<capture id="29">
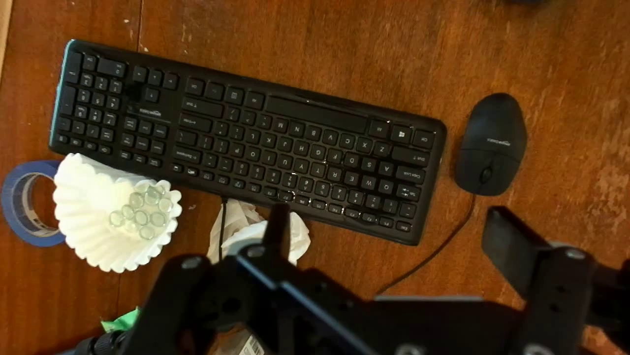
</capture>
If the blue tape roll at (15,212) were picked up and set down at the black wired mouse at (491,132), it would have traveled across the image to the right.
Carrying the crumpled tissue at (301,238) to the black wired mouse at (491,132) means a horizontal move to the right in the frame.
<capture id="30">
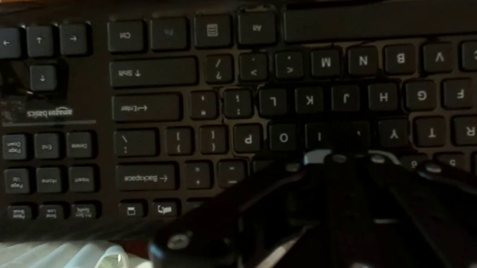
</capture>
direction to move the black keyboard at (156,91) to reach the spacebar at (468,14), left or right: right
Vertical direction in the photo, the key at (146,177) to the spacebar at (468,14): up.
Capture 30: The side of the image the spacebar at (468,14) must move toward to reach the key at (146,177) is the left.
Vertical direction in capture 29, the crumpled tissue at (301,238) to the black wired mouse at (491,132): up.
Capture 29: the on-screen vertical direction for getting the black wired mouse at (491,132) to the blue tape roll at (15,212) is down
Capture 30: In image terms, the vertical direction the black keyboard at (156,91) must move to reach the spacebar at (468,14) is up.
